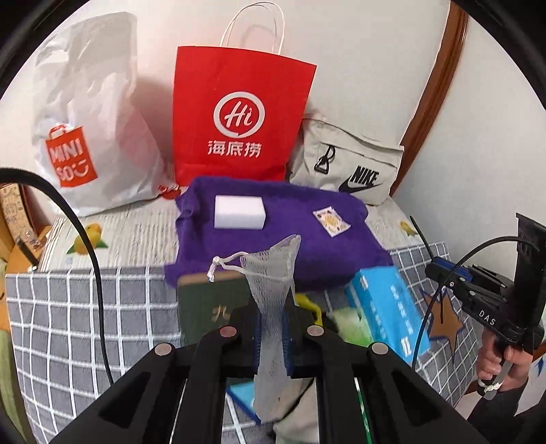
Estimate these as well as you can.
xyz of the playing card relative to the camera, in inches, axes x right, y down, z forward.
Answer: (5.1, -1.3, 16.3)
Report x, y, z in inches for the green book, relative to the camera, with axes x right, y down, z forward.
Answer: (-2.2, 2.7, 7.5)
